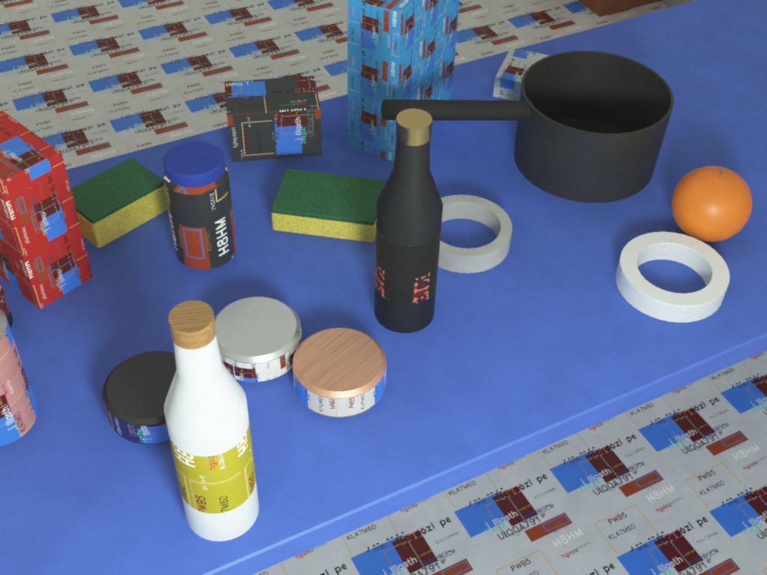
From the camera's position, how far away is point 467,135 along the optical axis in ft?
3.976

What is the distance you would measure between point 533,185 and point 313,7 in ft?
5.464

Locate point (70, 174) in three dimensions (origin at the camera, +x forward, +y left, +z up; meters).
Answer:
(1.142, 0.358, 0.130)

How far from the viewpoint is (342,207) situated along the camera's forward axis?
1062mm

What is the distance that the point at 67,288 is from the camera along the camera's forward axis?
1000 millimetres

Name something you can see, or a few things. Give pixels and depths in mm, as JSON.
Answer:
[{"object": "sponge", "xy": [326, 205], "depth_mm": 1064}, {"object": "pot", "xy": [580, 105], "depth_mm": 1225}]

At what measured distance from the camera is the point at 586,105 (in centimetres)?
122.5

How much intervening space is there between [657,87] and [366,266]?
1.334 feet

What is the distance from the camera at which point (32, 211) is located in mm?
918

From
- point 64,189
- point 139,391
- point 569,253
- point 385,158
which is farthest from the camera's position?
point 385,158

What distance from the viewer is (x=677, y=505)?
5.102ft

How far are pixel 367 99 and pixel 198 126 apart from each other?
1.195 m

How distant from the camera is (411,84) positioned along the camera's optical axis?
3.709ft

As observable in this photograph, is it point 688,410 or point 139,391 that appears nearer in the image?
point 139,391

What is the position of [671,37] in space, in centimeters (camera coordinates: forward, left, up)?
(139.0, -40.2, 35.0)

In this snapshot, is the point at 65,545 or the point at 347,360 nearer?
the point at 65,545

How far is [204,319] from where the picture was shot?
664 mm

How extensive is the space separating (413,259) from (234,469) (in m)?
0.266
